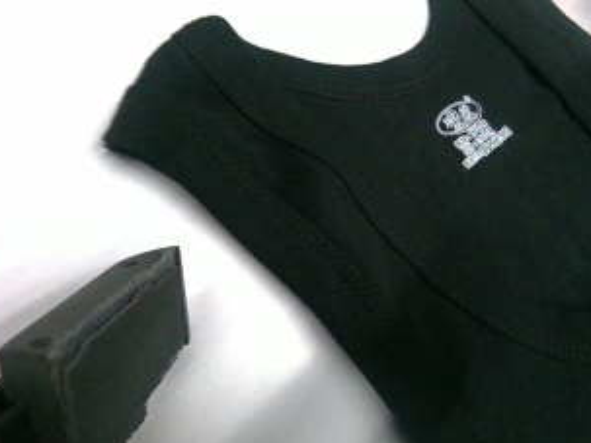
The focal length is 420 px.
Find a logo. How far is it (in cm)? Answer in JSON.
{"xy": [459, 121], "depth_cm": 15.6}
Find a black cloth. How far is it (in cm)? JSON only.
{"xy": [441, 258], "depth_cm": 13.1}
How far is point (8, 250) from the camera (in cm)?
9.9
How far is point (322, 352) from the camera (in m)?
0.112
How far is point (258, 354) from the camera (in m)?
0.107
